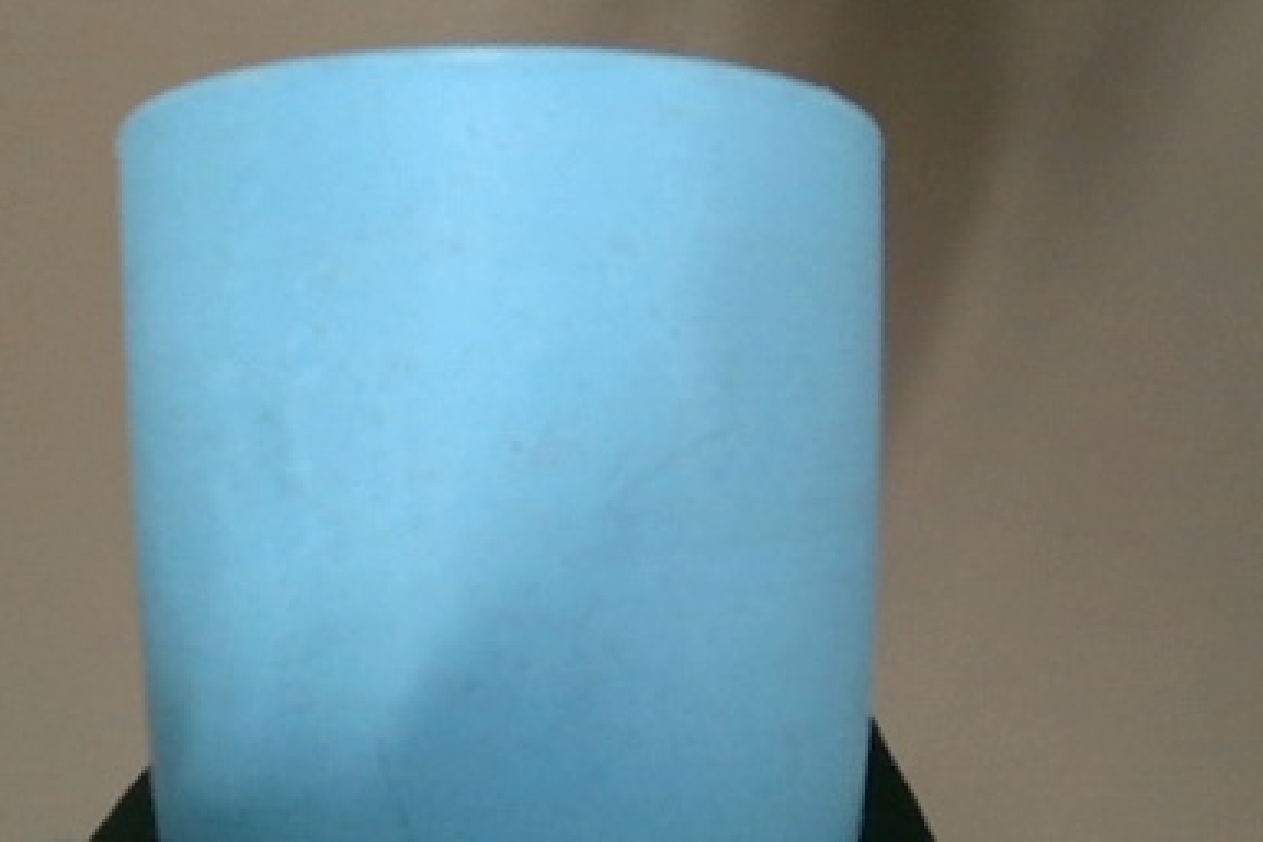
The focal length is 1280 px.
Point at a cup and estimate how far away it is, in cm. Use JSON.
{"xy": [504, 333], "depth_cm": 9.7}
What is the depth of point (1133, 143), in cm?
43.8
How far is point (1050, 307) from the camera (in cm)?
44.0
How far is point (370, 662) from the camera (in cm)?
10.0
